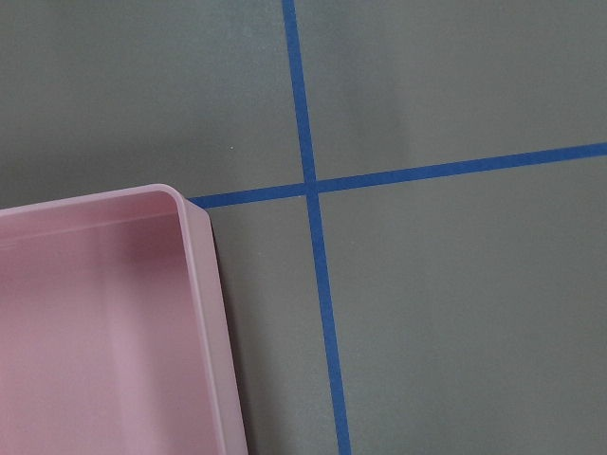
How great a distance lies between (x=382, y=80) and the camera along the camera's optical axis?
0.360 meters

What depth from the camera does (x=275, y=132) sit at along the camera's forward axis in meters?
0.361

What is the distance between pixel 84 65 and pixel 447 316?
364mm

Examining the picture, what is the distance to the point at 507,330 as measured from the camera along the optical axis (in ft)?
1.179

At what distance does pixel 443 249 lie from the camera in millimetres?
360

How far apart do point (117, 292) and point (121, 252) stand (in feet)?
0.108

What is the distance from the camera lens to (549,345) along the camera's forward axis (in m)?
0.359

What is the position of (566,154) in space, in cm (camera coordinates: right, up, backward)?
(21.4, 5.8, -35.8)

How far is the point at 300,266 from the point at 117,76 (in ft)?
0.718

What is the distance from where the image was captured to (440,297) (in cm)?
36.0

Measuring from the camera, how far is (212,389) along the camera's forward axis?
10.18 inches

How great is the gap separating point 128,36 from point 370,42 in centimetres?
20.0

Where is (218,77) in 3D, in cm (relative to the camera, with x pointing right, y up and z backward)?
(-7.1, 12.3, -36.2)

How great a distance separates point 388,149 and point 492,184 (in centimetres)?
9.0

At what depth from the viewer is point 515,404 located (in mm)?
359

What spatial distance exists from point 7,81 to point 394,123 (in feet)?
1.062

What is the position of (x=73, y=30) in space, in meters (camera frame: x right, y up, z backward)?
(-0.192, 0.163, -0.363)

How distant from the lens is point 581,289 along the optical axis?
358 mm
